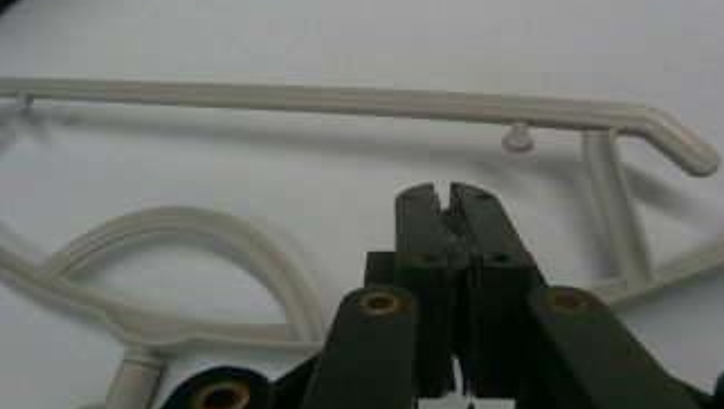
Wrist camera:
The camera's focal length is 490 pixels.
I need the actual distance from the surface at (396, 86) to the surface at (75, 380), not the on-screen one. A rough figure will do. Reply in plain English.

A string stretched from the surface at (396, 86) to the surface at (75, 380) would measure 17 cm.

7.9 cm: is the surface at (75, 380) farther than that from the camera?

Yes

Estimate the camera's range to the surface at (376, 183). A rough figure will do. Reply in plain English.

The depth of the surface at (376, 183) is 20 cm.

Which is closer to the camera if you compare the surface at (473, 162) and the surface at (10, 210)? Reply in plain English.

In the comparison between the surface at (473, 162) and the surface at (10, 210), the closer to the camera is the surface at (473, 162).

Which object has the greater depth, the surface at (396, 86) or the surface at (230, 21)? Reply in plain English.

Between the surface at (396, 86) and the surface at (230, 21), the object deeper in the scene is the surface at (230, 21).

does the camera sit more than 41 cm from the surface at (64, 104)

No

